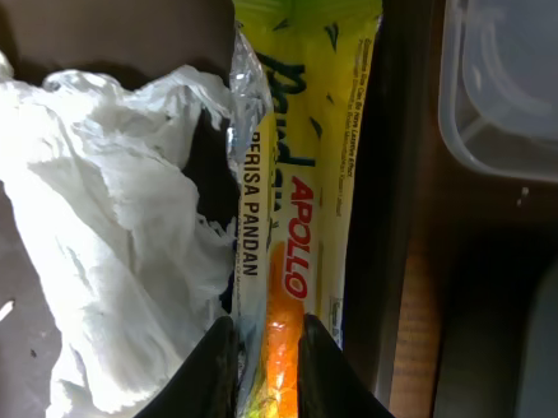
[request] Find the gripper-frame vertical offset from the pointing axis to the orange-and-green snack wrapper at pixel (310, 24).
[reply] up by 6.8 cm
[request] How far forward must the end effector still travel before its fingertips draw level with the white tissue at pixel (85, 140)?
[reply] 2.2 cm
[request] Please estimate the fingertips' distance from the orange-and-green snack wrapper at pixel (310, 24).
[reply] 7.9 cm
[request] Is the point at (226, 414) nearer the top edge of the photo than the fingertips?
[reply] no
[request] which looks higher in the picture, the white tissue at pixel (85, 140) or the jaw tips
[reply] the white tissue at pixel (85, 140)
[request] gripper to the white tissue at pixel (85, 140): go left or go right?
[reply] left
